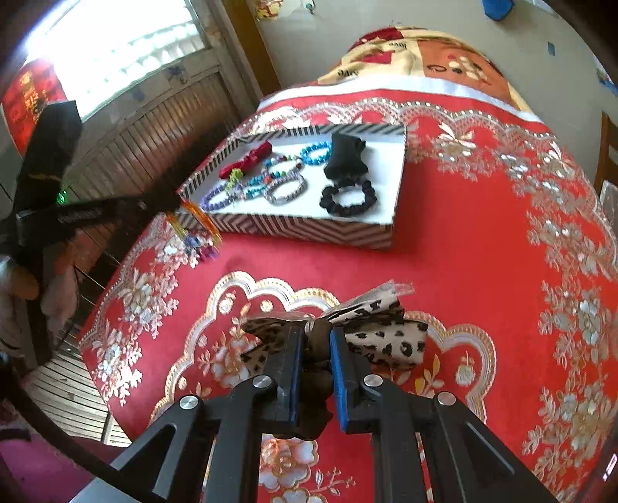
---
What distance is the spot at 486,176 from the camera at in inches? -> 9.5
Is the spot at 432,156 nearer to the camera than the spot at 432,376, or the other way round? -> spot at 432,376
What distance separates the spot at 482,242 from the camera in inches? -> 7.6
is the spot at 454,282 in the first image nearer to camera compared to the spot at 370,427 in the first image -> no
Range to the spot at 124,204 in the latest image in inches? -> 5.0
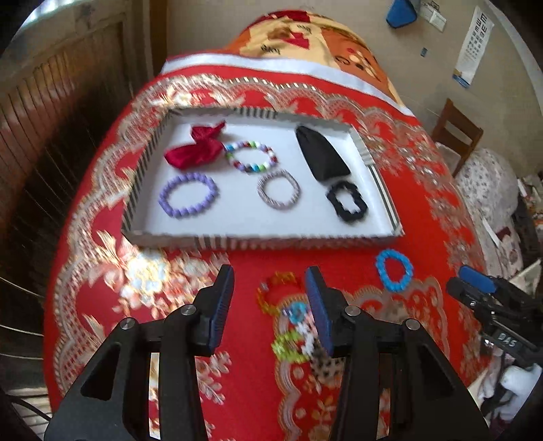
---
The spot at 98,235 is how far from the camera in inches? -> 7.6
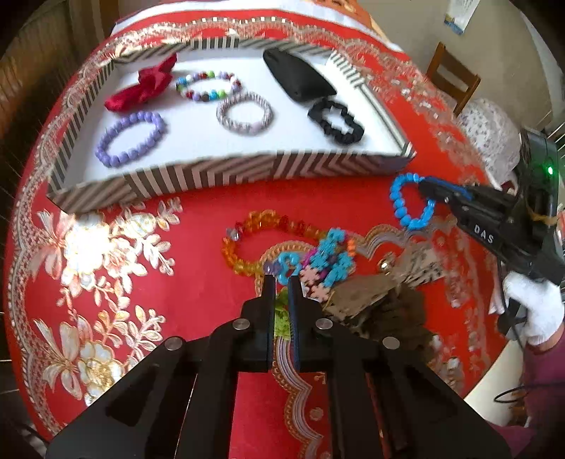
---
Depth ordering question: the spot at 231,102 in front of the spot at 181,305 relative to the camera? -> no
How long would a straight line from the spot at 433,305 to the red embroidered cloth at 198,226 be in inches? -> 8.9
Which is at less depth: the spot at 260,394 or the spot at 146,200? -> spot at 260,394
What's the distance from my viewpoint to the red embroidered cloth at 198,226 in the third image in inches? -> 5.8
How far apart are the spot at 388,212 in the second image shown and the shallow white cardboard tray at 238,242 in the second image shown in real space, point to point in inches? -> 8.2
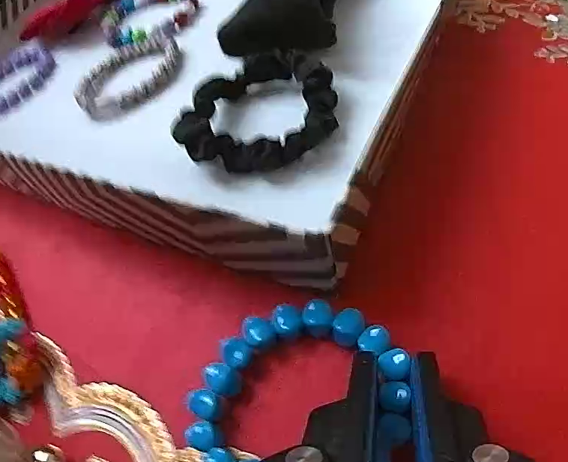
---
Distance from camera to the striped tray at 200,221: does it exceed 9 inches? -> no
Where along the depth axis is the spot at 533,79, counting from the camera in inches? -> 7.3
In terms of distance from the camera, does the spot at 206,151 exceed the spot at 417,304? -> yes
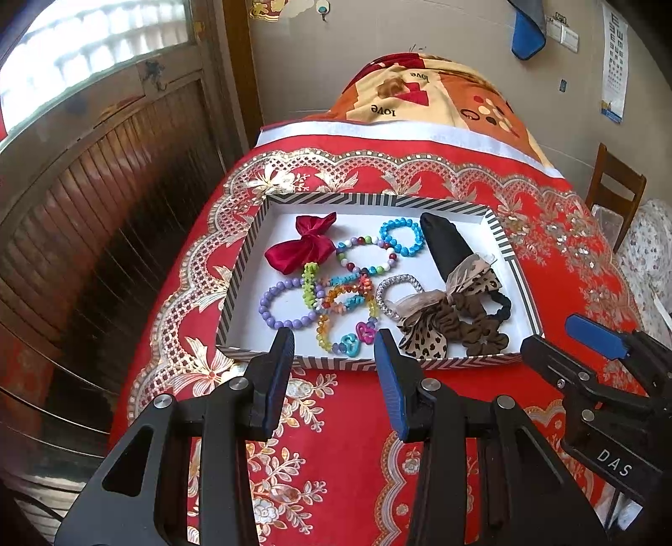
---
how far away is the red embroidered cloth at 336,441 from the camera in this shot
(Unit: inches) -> 7.5
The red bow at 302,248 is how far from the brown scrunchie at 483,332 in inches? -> 8.5
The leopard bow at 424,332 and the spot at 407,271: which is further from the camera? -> spot at 407,271
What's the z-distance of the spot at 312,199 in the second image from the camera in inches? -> 10.7
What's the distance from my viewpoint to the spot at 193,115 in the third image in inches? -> 7.0
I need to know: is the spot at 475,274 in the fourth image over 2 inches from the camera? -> yes
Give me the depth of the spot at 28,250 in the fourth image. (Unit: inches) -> 7.3
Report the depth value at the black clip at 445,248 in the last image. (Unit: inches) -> 11.2
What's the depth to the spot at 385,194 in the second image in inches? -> 10.5
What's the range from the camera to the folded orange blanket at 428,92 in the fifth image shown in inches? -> 18.1
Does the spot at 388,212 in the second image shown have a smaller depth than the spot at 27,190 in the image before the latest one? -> no
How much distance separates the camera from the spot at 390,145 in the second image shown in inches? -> 15.9
